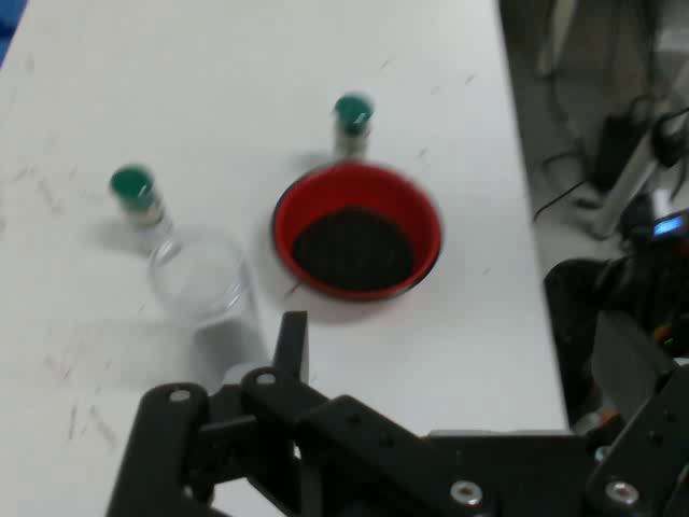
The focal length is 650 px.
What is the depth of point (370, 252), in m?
0.603
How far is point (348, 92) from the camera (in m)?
0.750
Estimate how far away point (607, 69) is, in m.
1.566
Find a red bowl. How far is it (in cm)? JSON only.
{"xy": [350, 183], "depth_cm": 63.5}
